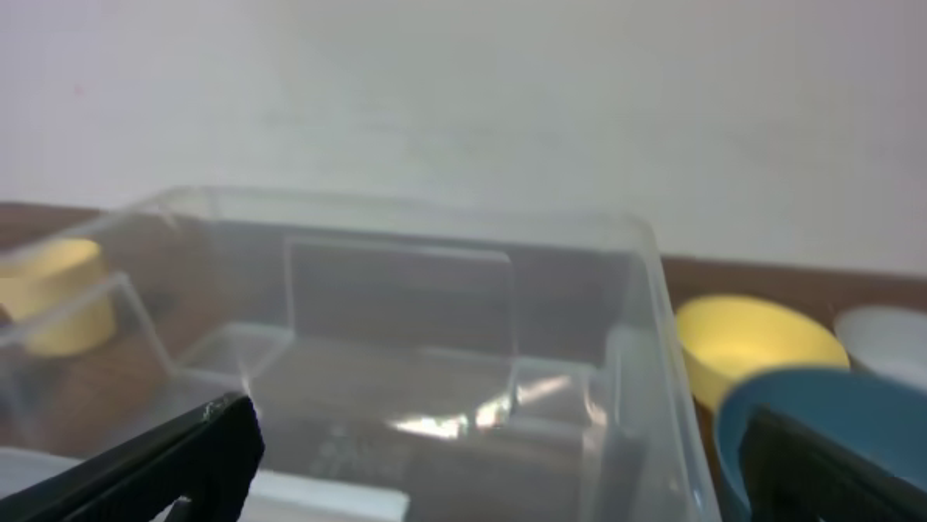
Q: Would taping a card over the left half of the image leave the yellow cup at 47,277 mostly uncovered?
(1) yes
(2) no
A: 2
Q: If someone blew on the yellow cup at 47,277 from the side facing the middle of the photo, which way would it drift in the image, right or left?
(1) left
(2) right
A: 1
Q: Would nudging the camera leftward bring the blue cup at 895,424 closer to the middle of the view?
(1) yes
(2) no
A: 2
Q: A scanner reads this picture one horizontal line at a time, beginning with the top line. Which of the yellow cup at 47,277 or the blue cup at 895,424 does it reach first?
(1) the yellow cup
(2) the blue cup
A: 1
